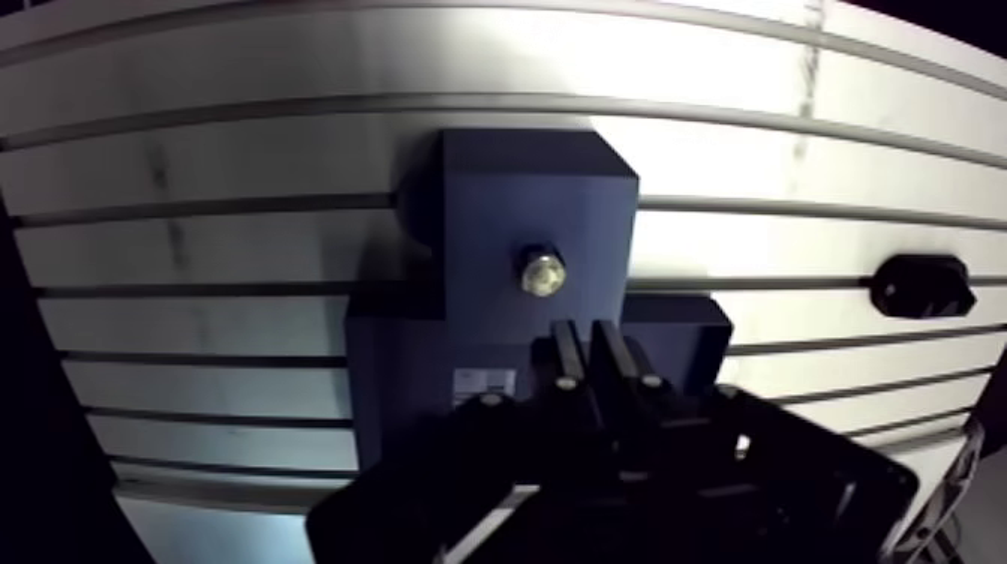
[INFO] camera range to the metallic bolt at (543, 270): 0.22 m.
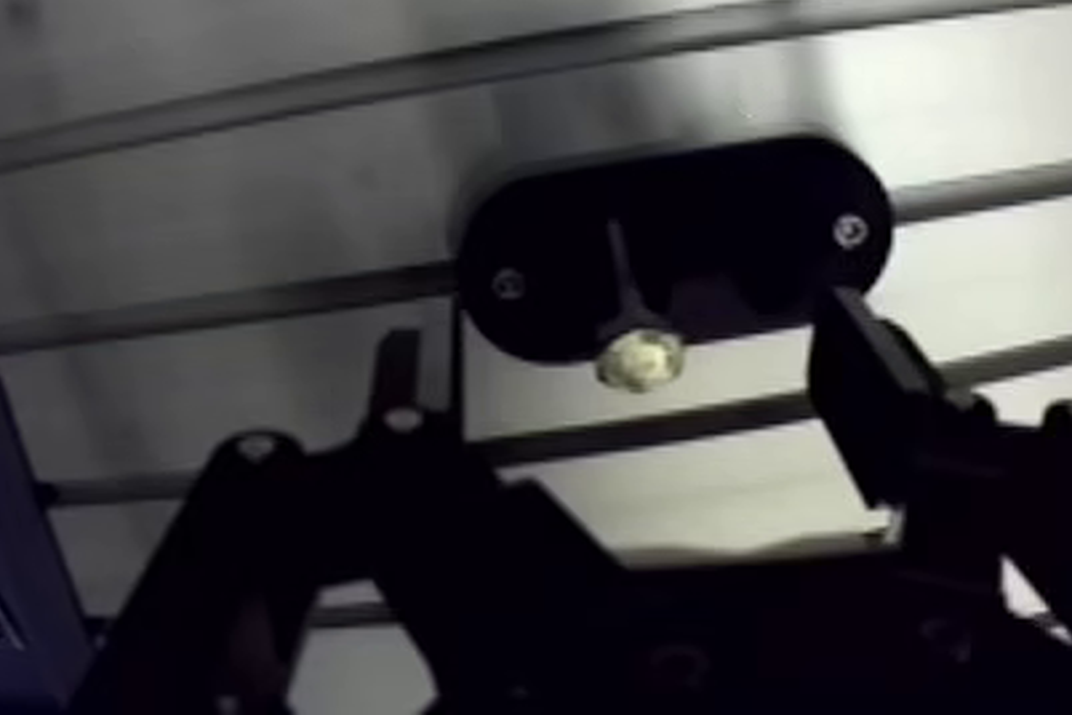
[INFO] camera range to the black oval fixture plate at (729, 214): 0.23 m.
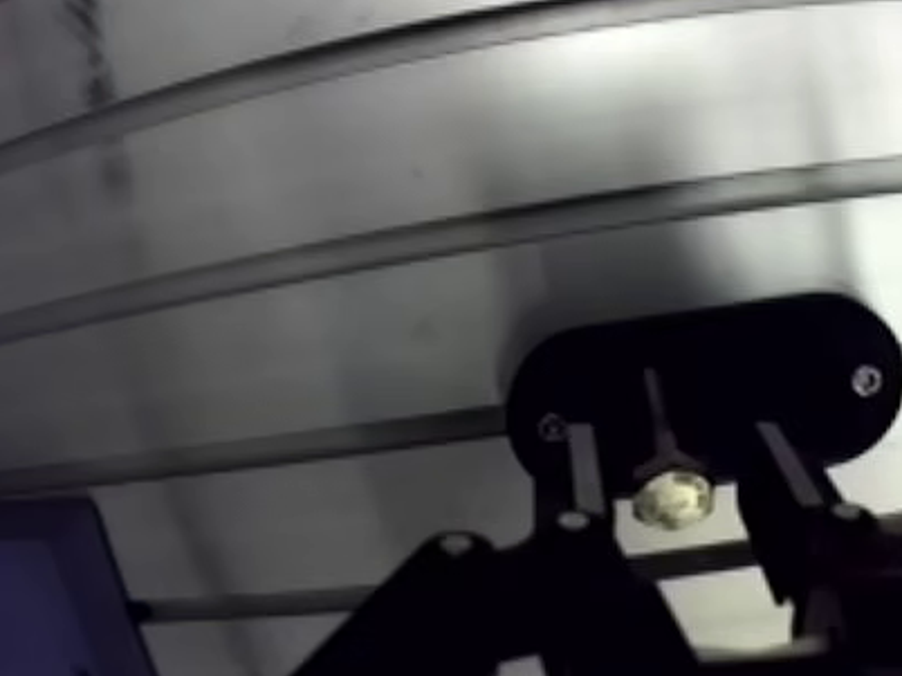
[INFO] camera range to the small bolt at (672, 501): 0.18 m.
